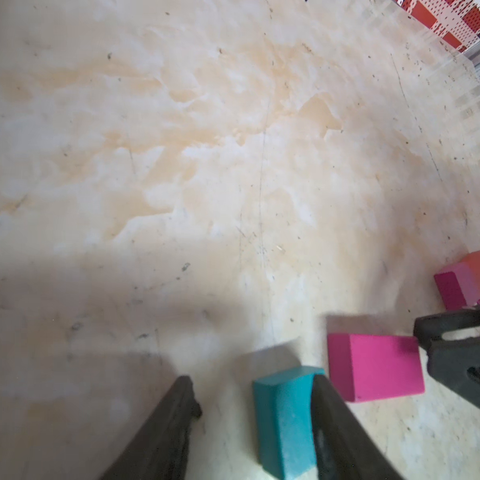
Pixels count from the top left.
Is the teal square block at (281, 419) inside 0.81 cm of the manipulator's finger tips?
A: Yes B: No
B
